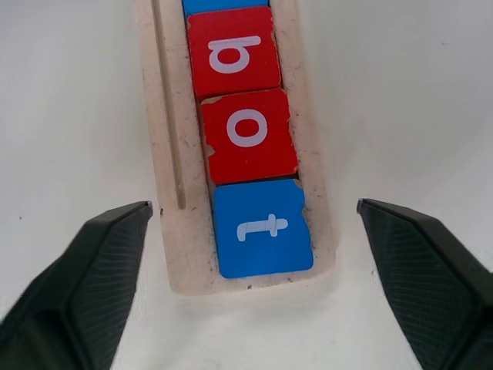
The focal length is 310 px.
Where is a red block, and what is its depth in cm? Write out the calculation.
Position in the image: (233, 50)
Edge pixels: (191, 57), (275, 45)
Size in the image = sqrt((275 - 191)^2 + (57 - 45)^2) = 85 px
True size ≈ 3.1 cm
Depth = focal length * true size / size in the image = 310 * 3.1 / 85 = 11.3 cm
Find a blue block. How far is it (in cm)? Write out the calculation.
Position in the image: (263, 233)
Edge pixels: (257, 182), (267, 274)
Size in the image = sqrt((267 - 257)^2 + (274 - 182)^2) = 93 px
True size ≈ 3.2 cm
Depth = focal length * true size / size in the image = 310 * 3.2 / 93 = 10.7 cm
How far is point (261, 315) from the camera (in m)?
0.115
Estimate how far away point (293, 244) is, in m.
0.103
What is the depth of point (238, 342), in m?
0.114
